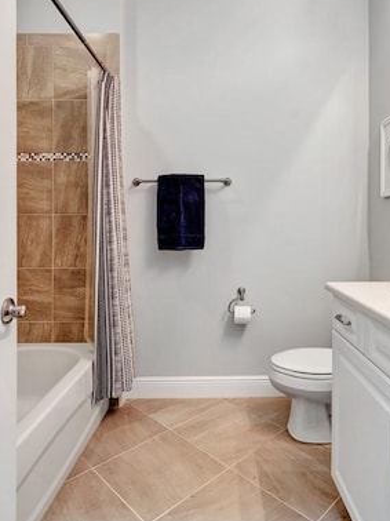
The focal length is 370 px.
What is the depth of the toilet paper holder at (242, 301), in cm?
230.9
